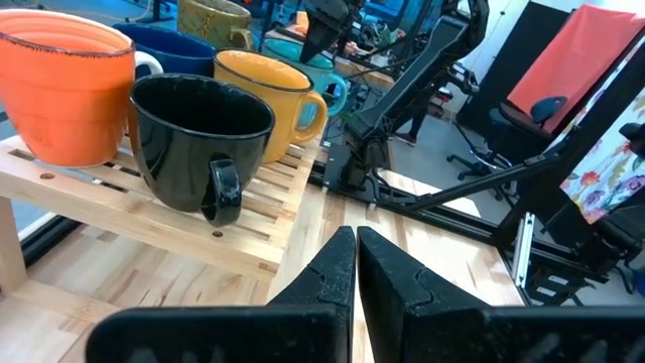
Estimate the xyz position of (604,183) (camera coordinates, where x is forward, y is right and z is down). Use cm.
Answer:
(263.2, 227.2, -1.4)

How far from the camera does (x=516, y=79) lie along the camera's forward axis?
406.3 centimetres

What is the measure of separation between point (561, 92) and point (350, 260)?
13.837 ft

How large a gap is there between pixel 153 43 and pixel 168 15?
519.9cm

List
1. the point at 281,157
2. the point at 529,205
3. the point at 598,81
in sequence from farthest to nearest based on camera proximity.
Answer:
the point at 598,81
the point at 529,205
the point at 281,157

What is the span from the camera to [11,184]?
0.838 ft

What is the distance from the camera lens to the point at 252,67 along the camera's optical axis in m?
0.386

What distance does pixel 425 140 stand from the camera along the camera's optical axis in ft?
13.909

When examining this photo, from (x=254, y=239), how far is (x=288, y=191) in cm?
8.9

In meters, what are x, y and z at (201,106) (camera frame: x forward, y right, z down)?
(0.292, -0.112, -0.070)

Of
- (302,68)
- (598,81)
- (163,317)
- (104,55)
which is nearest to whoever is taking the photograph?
(163,317)

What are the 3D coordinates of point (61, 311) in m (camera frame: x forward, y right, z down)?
(0.341, -0.279, 0.134)

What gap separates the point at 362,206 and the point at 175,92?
1.649 feet

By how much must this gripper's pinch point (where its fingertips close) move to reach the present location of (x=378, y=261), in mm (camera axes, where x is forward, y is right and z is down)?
(-31, 3, -1)

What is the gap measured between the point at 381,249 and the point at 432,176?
3411 mm

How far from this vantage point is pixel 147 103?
25.5cm

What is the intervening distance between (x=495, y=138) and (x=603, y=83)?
1035 millimetres

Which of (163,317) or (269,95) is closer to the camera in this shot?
(163,317)

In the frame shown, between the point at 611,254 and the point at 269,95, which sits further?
the point at 611,254

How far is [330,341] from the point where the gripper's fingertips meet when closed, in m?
0.074

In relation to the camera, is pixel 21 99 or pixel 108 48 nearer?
pixel 21 99

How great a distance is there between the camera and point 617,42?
2991 millimetres

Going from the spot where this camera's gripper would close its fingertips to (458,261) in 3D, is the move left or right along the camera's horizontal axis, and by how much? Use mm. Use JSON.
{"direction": "right", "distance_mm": 261}

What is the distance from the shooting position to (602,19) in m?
3.202

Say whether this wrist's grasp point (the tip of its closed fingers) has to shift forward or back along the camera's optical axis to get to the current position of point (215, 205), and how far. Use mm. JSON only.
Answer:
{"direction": "forward", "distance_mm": 130}

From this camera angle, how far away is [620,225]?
28.22 inches

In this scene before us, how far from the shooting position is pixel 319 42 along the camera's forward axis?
18.84 inches
